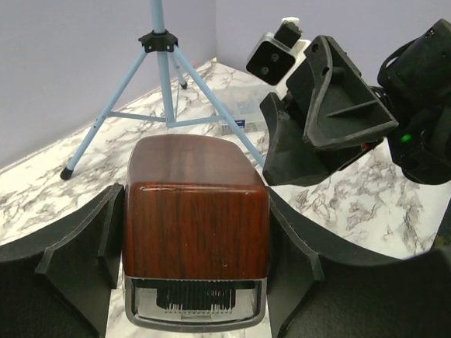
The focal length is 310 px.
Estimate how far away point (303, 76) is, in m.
0.29
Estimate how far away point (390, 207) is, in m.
0.54
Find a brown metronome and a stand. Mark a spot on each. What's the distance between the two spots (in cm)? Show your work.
Brown metronome: at (196, 221), depth ≈ 10.6 cm
Stand: at (160, 42), depth ≈ 52.3 cm
Gap in the image plane ≈ 23.0 cm
Depth gap = 52.3 - 10.6 = 41.7 cm
Straight-line distance = sqrt(gap in the image plane^2 + depth gap^2) = sqrt(23.0^2 + 41.7^2) = 47.6 cm
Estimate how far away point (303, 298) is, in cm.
7.8
